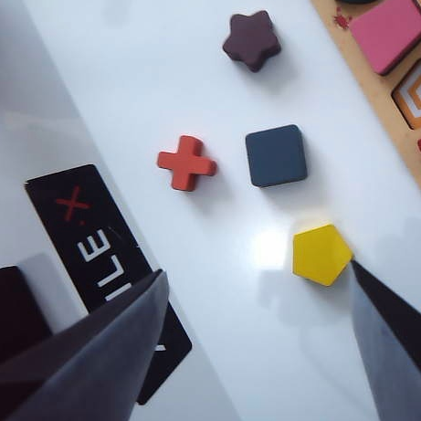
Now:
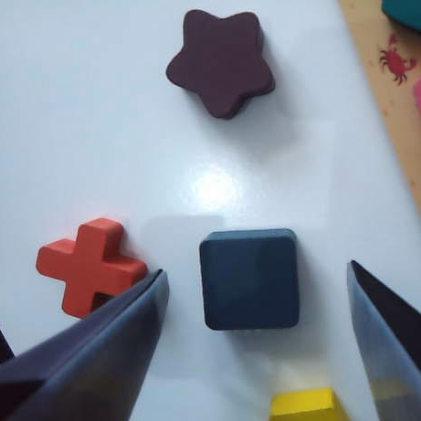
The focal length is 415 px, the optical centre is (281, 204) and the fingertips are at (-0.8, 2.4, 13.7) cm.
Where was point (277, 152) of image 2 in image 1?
[286, 86]
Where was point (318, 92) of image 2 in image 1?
[305, 48]
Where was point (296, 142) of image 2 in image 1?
[296, 78]
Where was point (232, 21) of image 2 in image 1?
[255, 16]
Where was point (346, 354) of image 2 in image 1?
[339, 201]
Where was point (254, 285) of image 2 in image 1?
[278, 155]
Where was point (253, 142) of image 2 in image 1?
[272, 84]
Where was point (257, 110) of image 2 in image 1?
[273, 65]
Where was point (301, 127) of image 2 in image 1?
[298, 69]
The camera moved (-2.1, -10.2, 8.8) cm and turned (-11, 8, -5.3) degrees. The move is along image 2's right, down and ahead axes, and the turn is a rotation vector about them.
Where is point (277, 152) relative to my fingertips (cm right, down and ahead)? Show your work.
Same point in image 1: (286, 86)
Lens distortion: small
Corrected for the turn = (286, 86) rotated by (11, -8, 5.3) degrees = (242, -9)
Disparity in y = -9 - 152 = -161 px
Pixels from centre = -9 - 204 = -213 px
Depth = (focal length * move down - pixels from centre * move ahead) / disparity = (415 * (-10.2) - (-213) * 8.8) / (-161) = (-4233 - (-1874.4)) / (-161) = -2358.6 / (-161) = 14.6 cm
Right of the camera = (x - centre x) * depth / focal length = (277 - 281) * 14.6 / 415 = -0.1 cm
Down from the camera = (y - centre y) * depth / focal length = (152 - 204) * 14.6 / 415 = -1.8 cm
Offset = (right, down, depth) - fingertips = (-0.1, -1.8, 14.6) - (-0.8, 2.4, 13.7) = (0.7, -4.2, 0.9) cm
Between the fingers? no
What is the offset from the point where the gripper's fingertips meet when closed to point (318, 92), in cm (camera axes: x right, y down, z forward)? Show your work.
Same point in image 1: (305, 48)
Lens distortion: small
Corrected for the turn = (305, 48) rotated by (11, -8, 5.3) degrees = (266, -51)
Disparity in y = -51 - 92 = -143 px
Pixels from centre = -51 - 204 = -255 px
Depth = (focal length * move down - pixels from centre * move ahead) / disparity = (415 * (-10.2) - (-255) * 8.8) / (-143) = (-4233 - (-2244)) / (-143) = -1989 / (-143) = 13.9 cm
Right of the camera = (x - centre x) * depth / focal length = (318 - 281) * 13.9 / 415 = 1.2 cm
Down from the camera = (y - centre y) * depth / focal length = (92 - 204) * 13.9 / 415 = -3.8 cm
Offset = (right, down, depth) - fingertips = (1.2, -3.8, 13.9) - (-0.8, 2.4, 13.7) = (2.0, -6.2, 0.2) cm
Between the fingers? no
